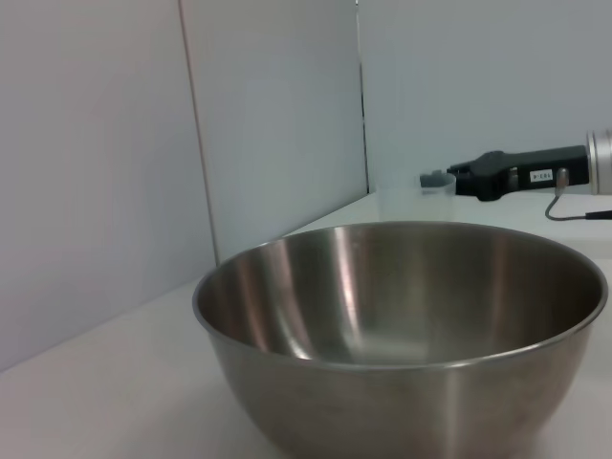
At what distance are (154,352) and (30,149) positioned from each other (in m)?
0.185

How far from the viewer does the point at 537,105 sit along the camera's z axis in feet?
2.644

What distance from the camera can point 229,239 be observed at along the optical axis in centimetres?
66.5

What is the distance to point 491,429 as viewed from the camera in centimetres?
23.2

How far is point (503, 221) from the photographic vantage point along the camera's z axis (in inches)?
28.12

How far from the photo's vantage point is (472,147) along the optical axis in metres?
0.865

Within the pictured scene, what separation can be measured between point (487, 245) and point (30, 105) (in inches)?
13.90

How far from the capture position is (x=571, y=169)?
0.468m

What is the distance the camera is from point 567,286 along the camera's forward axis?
0.321 metres

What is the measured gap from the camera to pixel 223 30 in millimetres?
622

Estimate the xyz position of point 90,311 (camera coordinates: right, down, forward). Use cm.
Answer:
(-18.4, 7.0, 51.5)

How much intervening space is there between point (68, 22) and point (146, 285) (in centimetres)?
24.2

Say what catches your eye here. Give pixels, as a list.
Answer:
- cup [435,183]

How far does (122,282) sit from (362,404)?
0.370 meters

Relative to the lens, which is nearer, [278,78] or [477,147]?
[278,78]

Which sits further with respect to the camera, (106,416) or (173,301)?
(173,301)

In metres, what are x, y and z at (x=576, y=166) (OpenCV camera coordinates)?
(0.219, -0.052, 0.466)

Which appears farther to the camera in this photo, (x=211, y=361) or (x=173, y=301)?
(x=173, y=301)
